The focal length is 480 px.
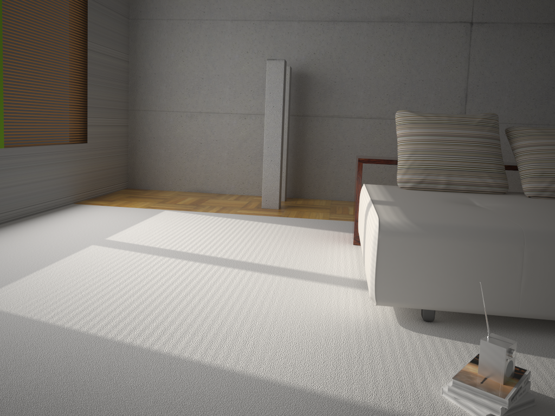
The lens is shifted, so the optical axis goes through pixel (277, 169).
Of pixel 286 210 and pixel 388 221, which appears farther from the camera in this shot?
pixel 286 210

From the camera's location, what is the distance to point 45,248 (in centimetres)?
348

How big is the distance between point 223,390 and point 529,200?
2487 millimetres

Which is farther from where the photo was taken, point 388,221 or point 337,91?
point 337,91

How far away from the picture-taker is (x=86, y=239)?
378 cm

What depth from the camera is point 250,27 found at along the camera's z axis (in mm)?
6274

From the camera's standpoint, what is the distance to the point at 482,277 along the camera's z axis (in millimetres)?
2263

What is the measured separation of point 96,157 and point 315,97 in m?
2.83

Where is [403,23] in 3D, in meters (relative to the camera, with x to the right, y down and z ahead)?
(1.58, -1.84, 6.02)

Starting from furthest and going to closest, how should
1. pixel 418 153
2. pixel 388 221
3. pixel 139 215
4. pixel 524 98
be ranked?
1. pixel 524 98
2. pixel 139 215
3. pixel 418 153
4. pixel 388 221

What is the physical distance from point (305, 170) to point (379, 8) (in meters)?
2.25

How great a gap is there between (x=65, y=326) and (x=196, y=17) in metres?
4.98

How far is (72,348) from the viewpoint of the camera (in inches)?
78.3

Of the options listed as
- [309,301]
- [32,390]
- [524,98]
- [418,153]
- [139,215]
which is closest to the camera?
[32,390]

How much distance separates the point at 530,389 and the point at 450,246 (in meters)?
0.67

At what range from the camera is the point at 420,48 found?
602 cm

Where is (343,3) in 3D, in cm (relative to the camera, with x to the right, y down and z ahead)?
(84, -211, 609)

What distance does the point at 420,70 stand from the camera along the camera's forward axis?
604 cm

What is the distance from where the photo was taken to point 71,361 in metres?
1.88

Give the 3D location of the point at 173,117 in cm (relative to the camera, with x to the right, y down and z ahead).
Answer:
(-142, -71, 651)

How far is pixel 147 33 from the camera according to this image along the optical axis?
646 cm

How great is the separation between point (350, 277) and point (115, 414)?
1829mm

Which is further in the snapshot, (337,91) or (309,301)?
(337,91)
